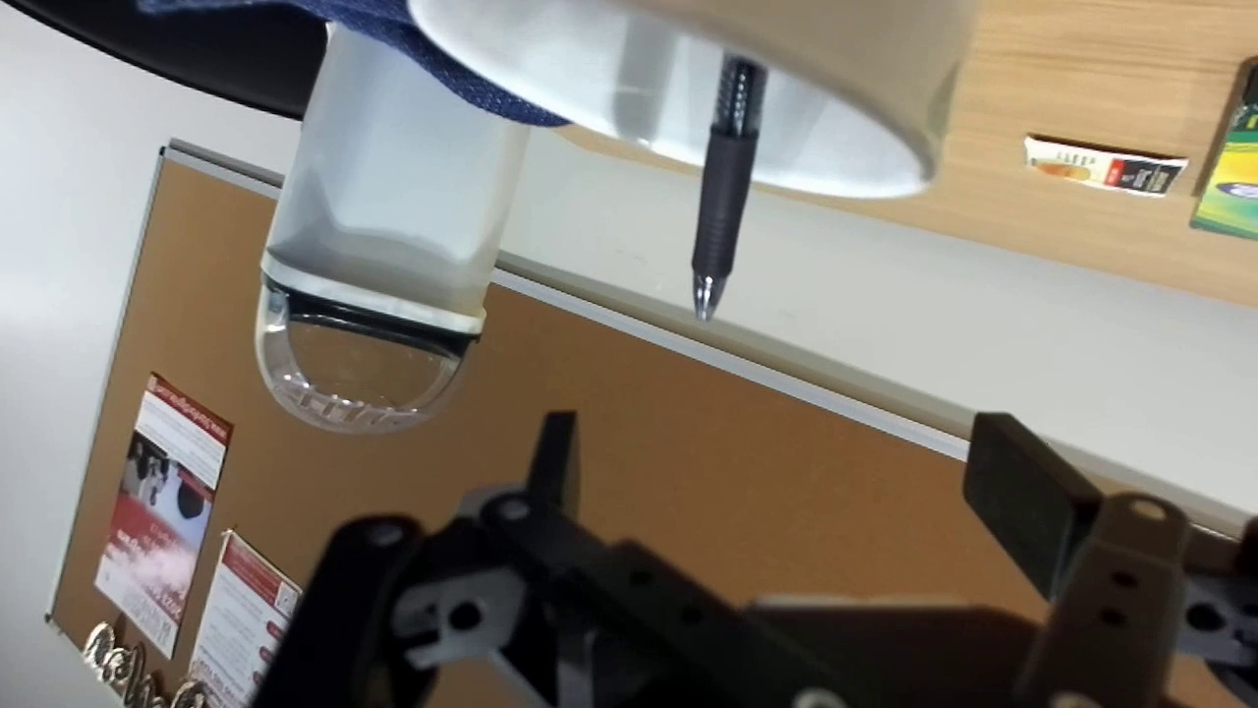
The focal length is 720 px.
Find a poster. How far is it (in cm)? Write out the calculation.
Location: (162, 512)
Edge pixels: (132, 621), (191, 400)
Size in the image = √((191 − 132)² + (621 − 400)²) = 229 px
True size ≈ 42.0 cm
Distance = focal length × true size / size in the image = 720 × 42.0 / 229 = 132.1 cm
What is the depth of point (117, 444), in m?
1.353
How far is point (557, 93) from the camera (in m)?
0.157
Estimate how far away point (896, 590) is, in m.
0.693
